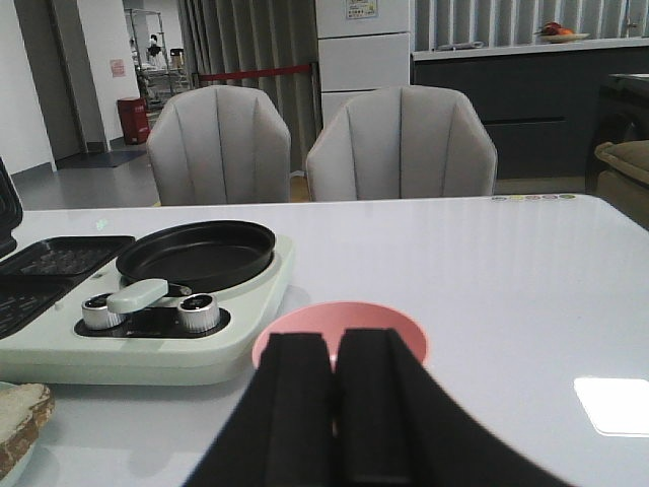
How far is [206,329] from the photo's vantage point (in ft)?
1.328

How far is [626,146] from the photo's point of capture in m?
1.475

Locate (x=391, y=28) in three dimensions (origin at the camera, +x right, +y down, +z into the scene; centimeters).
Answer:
(42.1, -121.9, 301.8)

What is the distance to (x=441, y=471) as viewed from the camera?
2.60 inches

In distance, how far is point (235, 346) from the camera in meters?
0.390

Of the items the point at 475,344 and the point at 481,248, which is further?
the point at 481,248

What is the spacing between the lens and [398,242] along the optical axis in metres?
0.714

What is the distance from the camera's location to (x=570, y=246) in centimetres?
66.4

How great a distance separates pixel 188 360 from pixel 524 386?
0.270 m

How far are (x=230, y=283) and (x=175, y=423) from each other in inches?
5.13

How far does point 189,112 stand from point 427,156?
35.62 inches

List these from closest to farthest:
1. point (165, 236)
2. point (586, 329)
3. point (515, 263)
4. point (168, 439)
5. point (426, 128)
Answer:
1. point (168, 439)
2. point (586, 329)
3. point (165, 236)
4. point (515, 263)
5. point (426, 128)

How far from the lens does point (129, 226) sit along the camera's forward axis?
86.4 cm

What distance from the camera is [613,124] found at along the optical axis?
1.902 meters

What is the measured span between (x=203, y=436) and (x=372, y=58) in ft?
9.908

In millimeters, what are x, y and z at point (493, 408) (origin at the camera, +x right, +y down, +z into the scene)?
(132, 135, 386)

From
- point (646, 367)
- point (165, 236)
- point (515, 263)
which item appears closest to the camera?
point (646, 367)

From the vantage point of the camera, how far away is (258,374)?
3.79 inches

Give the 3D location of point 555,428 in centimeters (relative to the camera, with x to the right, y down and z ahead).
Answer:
(16.8, 14.1, 36.2)

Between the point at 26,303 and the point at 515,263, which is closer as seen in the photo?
the point at 26,303

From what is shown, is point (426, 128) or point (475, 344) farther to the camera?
point (426, 128)

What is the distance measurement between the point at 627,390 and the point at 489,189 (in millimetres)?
843

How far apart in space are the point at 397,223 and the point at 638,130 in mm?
1393
